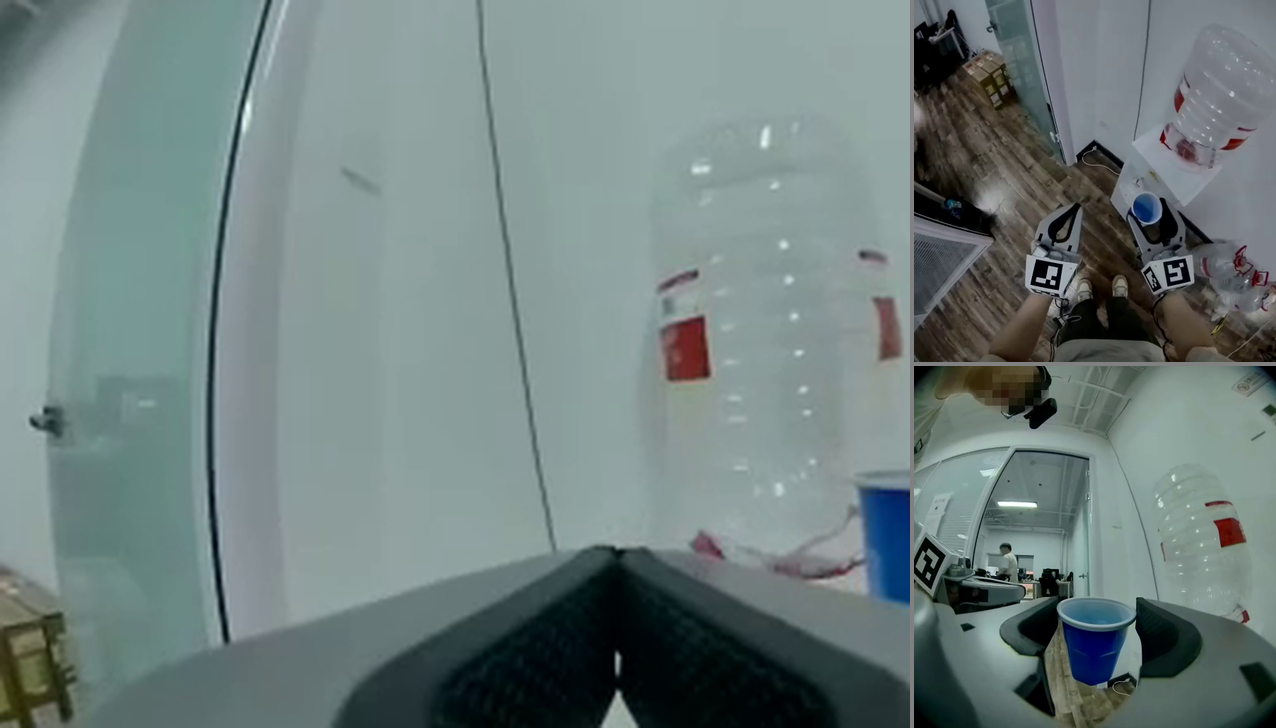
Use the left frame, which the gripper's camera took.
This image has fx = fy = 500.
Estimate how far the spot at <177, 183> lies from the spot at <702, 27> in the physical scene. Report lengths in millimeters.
Approximately 842 millimeters.
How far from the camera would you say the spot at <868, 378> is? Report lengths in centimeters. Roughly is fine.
Approximately 32 centimeters.
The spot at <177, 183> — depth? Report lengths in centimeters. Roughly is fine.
Approximately 70 centimeters.
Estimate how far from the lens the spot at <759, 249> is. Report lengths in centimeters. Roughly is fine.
Approximately 36 centimeters.
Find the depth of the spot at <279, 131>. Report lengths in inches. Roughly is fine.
Approximately 26 inches.
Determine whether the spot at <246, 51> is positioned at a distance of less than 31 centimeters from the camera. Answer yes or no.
No.
